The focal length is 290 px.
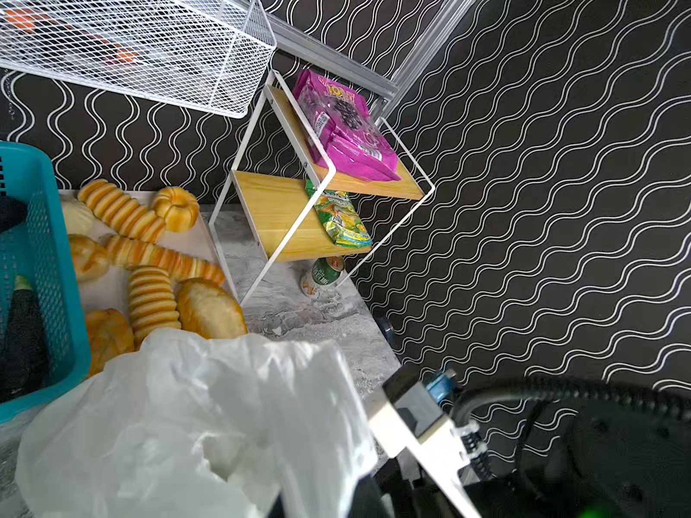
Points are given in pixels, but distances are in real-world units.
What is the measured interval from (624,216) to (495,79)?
1.092 ft

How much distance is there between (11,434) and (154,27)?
451mm

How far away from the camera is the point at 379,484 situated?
9.2 centimetres

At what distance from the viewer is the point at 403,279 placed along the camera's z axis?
80.1 cm

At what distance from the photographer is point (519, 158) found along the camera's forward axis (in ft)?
1.925

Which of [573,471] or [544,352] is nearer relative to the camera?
[573,471]

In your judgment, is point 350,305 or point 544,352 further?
point 350,305

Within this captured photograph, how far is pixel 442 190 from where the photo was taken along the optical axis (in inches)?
27.56

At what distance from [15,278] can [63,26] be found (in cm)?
33.5

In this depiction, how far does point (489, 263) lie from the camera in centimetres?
65.0

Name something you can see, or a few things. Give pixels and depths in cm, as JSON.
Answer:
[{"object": "purple grape packet", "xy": [345, 125], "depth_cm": 39.1}, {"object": "teal basket", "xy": [49, 269], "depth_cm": 36.1}]

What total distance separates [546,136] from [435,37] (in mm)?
325

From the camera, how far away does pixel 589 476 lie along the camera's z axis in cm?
16.0

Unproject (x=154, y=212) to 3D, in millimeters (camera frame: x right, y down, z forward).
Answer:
(-375, -86, 546)

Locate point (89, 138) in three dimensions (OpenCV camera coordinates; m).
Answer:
(-0.416, -0.182, 0.440)

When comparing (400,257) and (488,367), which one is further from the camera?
(400,257)

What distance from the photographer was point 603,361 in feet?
1.805

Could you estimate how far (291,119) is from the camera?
41.5cm
